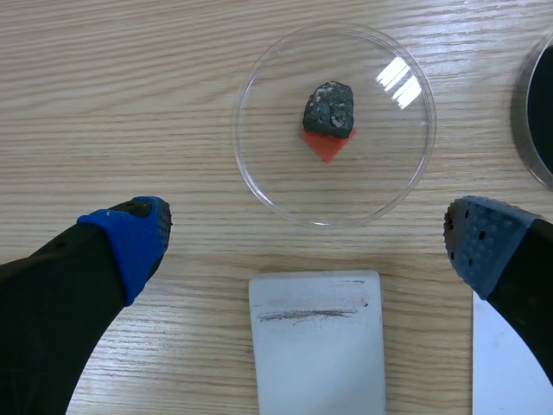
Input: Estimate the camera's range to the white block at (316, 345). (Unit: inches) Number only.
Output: 6.3
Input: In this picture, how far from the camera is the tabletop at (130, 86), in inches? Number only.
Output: 7.0
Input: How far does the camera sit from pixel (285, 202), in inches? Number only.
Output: 6.7
